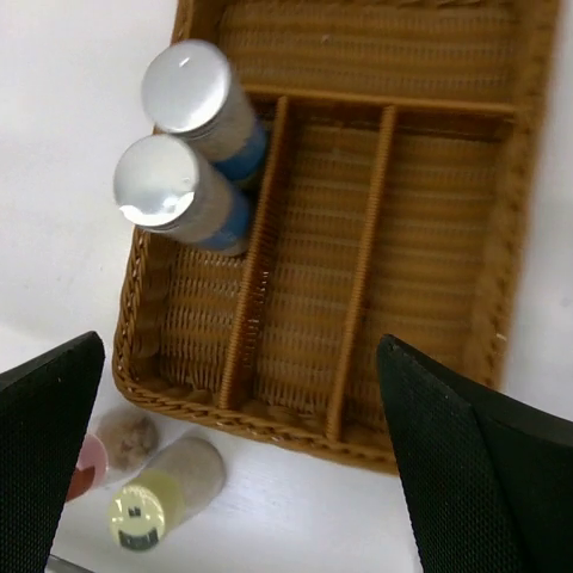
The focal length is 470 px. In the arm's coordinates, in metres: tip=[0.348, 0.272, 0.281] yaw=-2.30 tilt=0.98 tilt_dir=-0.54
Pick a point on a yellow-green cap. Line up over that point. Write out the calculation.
Yellow-green cap: at (148, 506)
Spot straight below the gripper: (334, 330)
Offset right in the image ≈ -0.120 m
Offset up in the image ≈ -0.122 m
Image right, in the arm's axes = (cos(yaw), sin(yaw)) = (cos(-2.30), sin(-2.30)) = (-0.666, -0.746)
Image up, in the arm's axes = (-sin(yaw), cos(yaw)) = (0.746, -0.666)
Move = offset right × image right + offset up × image up = -0.120 × (-0.666, -0.746) + (-0.122) × (0.746, -0.666) = (-0.011, 0.171) m
Target = tip + move = (0.348, 0.272) + (-0.011, 0.171) = (0.337, 0.443) m
Distance to move = √((-0.011)² + 0.171²) = 0.171 m
Lined up already (within 0.02 m)? 0.171 ≥ 0.02, so no
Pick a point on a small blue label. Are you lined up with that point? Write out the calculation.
Small blue label: at (234, 229)
Spot straight below the gripper: (334, 330)
Offset right in the image ≈ -0.067 m
Offset up in the image ≈ 0.077 m
Image right, in the arm's axes = (cos(yaw), sin(yaw)) = (cos(-2.30), sin(-2.30)) = (-0.666, -0.746)
Image up, in the arm's axes = (-sin(yaw), cos(yaw)) = (0.746, -0.666)
Move = offset right × image right + offset up × image up = -0.067 × (-0.666, -0.746) + 0.077 × (0.746, -0.666) = (0.102, -0.001) m
Target = tip + move = (0.348, 0.272) + (0.102, -0.001) = (0.450, 0.271) m
Distance to move = √(0.102² + (-0.001)²) = 0.102 m
Lined up (within 0.02 m)? 0.102 ≥ 0.02, so no
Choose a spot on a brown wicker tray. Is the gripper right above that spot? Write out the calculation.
Brown wicker tray: at (401, 106)
Spot straight below the gripper: (334, 330)
Offset right in the image ≈ 0.057 m
Offset up in the image ≈ 0.165 m
Image right, in the arm's axes = (cos(yaw), sin(yaw)) = (cos(-2.30), sin(-2.30)) = (-0.666, -0.746)
Image up, in the arm's axes = (-sin(yaw), cos(yaw)) = (0.746, -0.666)
Move = offset right × image right + offset up × image up = 0.057 × (-0.666, -0.746) + 0.165 × (0.746, -0.666) = (0.085, -0.152) m
Target = tip + move = (0.348, 0.272) + (0.085, -0.152) = (0.433, 0.120) m
Distance to move = √(0.085² + (-0.152)²) = 0.174 m
Lined up (within 0.02 m)? 0.174 ≥ 0.02, so no
